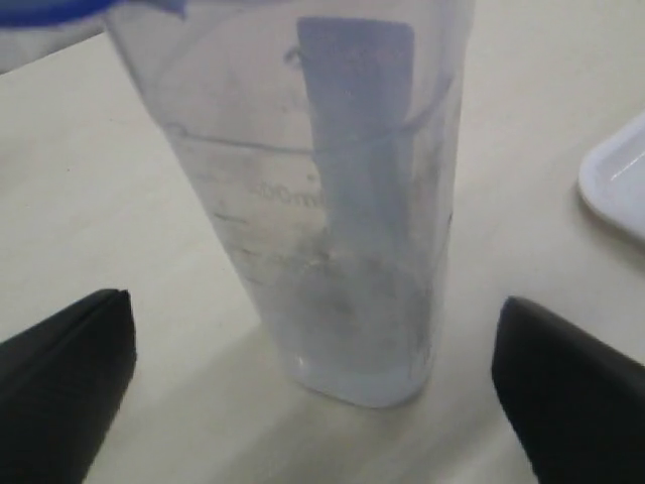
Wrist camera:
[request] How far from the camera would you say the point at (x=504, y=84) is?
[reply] Around 29.9 cm.
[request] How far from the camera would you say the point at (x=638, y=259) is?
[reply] Around 20.5 cm.
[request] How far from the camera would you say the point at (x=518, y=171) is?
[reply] Around 24.8 cm.
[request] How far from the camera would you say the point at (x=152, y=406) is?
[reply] Around 19.6 cm.
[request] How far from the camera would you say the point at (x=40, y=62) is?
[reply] Around 43.1 cm.
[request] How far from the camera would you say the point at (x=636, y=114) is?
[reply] Around 26.2 cm.
